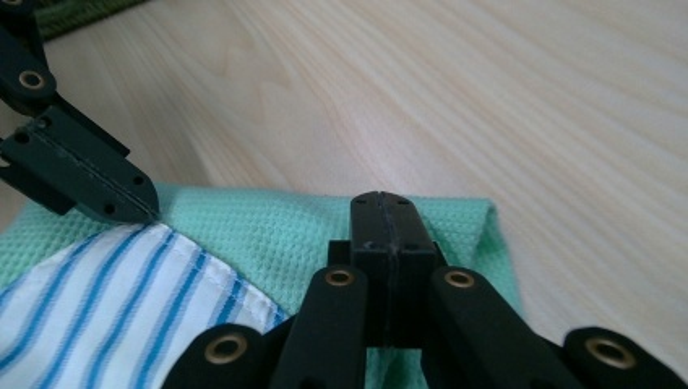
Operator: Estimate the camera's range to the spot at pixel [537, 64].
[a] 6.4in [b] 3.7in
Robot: a
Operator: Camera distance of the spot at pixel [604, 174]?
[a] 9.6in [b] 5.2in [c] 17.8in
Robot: b
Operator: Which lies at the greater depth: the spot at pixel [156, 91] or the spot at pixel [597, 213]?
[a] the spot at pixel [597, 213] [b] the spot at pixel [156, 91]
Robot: b
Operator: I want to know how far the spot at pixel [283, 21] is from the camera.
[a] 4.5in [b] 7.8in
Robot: b
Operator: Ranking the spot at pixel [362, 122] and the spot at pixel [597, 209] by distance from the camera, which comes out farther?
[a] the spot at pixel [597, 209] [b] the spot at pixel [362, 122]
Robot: b
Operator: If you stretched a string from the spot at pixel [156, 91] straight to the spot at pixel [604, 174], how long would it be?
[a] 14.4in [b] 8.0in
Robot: b
